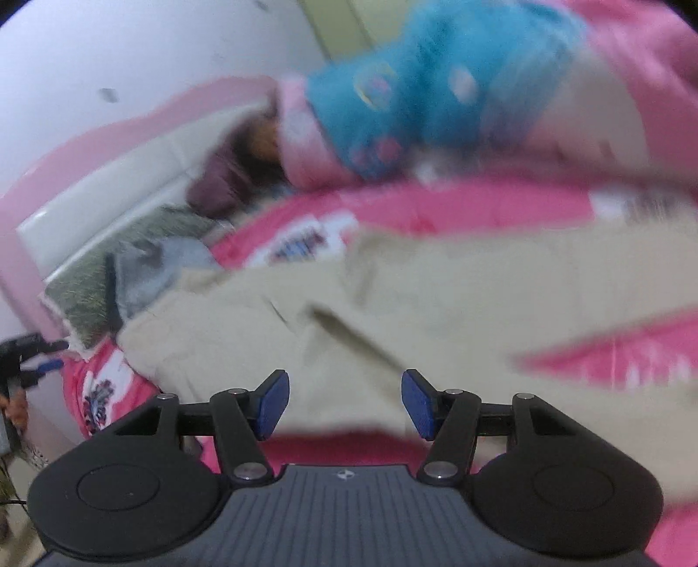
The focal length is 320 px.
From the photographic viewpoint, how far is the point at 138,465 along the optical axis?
0.167 feet

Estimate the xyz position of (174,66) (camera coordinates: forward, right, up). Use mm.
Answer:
(1030, -766, 1034)

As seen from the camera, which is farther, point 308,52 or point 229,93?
point 308,52

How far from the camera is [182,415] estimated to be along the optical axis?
8.0cm

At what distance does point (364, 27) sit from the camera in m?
1.629

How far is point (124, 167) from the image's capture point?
825mm

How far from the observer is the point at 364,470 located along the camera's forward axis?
5.9 cm

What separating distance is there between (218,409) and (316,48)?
2302mm

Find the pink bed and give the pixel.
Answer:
(436, 205)

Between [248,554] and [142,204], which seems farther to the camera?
[142,204]

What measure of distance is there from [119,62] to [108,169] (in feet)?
1.922

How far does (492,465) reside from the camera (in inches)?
2.19

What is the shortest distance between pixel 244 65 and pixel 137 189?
3.167 feet

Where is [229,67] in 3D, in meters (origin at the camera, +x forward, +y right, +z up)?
(1.244, -0.579, 1.143)

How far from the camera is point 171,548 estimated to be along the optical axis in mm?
33

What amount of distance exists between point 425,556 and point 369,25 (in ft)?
7.988

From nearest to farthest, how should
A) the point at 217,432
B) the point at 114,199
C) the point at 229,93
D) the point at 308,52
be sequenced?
1. the point at 217,432
2. the point at 114,199
3. the point at 229,93
4. the point at 308,52

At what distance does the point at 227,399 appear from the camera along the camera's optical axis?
89mm
